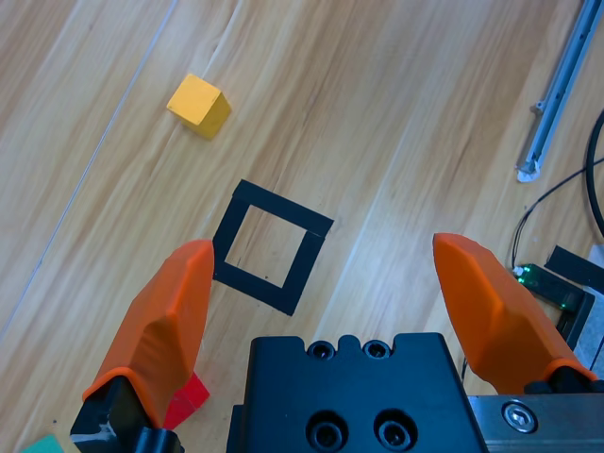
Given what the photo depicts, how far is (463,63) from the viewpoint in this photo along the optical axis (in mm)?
379

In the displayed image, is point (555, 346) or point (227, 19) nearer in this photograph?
point (555, 346)

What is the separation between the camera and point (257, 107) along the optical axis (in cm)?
38.5

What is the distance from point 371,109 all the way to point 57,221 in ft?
1.128

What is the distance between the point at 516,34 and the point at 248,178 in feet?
1.032

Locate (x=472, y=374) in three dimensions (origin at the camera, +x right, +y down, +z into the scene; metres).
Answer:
(0.157, 0.133, 0.337)

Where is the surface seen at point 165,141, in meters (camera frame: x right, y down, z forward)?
(-0.141, -0.092, 0.385)

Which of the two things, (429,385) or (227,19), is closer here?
(429,385)

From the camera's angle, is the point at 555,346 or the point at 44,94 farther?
the point at 44,94

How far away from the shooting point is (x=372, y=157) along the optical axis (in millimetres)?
373

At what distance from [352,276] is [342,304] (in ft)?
0.092

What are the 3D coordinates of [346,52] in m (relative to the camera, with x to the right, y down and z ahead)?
(0.048, -0.186, 0.387)

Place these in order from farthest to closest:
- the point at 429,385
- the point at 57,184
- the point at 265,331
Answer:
the point at 57,184
the point at 265,331
the point at 429,385

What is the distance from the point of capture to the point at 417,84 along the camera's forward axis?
1.244ft

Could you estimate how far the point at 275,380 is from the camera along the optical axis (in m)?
0.072

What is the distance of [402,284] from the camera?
0.356 m

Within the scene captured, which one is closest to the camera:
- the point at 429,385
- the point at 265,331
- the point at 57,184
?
the point at 429,385

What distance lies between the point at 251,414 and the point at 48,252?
0.400m

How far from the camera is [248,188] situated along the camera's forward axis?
37.5cm

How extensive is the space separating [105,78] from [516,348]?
0.447 meters

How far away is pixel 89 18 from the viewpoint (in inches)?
15.95

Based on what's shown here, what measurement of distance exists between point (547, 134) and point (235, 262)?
12.83 inches

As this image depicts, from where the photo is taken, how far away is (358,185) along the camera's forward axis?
37.0 cm
